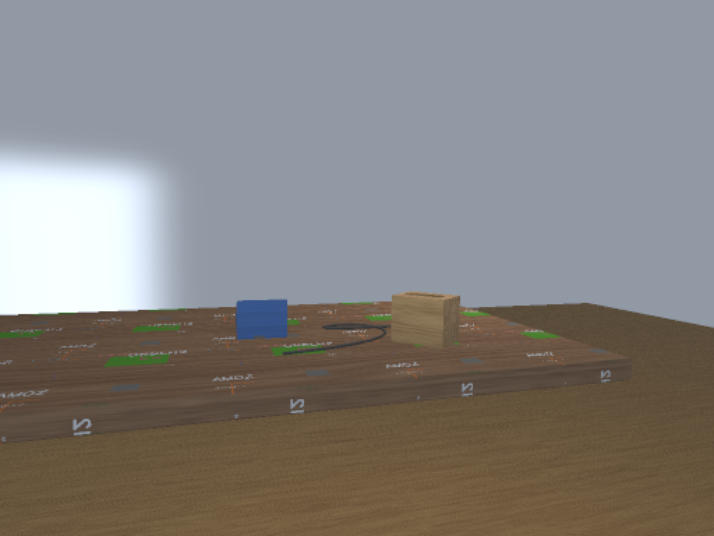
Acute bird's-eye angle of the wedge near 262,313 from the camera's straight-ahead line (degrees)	15
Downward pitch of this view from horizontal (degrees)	4
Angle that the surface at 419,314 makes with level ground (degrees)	90
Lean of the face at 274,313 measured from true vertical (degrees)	0
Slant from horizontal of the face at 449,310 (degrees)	90
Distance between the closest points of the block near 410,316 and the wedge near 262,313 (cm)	15.9
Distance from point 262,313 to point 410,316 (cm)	22.2
